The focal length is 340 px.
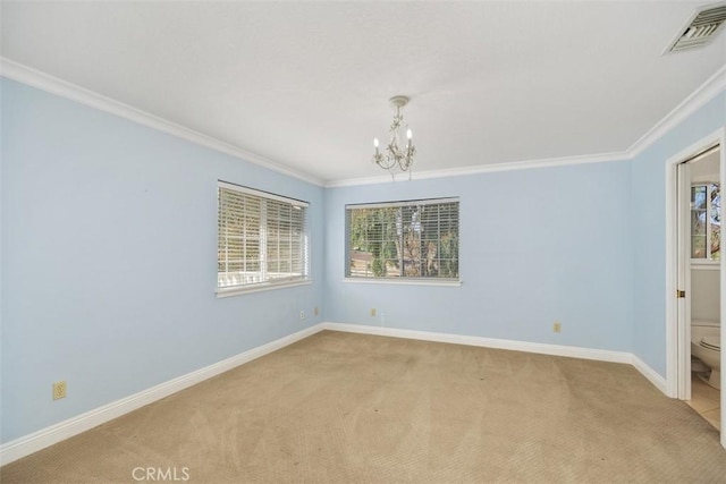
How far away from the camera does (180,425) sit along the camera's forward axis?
2.43 metres

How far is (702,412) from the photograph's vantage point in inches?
104

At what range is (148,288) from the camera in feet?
9.20

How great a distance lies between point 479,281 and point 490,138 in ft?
6.32

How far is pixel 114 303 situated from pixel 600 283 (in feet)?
16.0

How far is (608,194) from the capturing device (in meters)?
3.88

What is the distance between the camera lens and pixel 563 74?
213 centimetres

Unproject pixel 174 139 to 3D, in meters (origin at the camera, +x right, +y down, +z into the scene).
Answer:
(-1.72, -0.93, 3.05)

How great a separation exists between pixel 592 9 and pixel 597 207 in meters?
2.99

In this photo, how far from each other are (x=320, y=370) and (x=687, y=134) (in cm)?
385

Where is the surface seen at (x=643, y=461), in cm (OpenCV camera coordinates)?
(170, 133, 203)

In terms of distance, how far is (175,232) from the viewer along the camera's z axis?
3051 millimetres

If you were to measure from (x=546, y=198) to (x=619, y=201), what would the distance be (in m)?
0.75

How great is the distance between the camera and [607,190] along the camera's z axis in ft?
12.8

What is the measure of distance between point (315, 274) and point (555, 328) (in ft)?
10.9

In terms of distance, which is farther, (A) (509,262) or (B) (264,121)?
(A) (509,262)

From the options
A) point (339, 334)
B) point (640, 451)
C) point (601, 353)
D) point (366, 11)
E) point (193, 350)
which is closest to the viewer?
point (366, 11)

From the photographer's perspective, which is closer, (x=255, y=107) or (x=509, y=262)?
(x=255, y=107)

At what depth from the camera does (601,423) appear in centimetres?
246

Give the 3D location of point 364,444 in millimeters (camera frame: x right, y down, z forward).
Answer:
(11, 1335, 2203)

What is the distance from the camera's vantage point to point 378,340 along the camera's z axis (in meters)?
4.70

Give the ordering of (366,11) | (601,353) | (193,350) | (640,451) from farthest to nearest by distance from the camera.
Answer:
(601,353) → (193,350) → (640,451) → (366,11)

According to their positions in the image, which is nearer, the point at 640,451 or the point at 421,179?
the point at 640,451
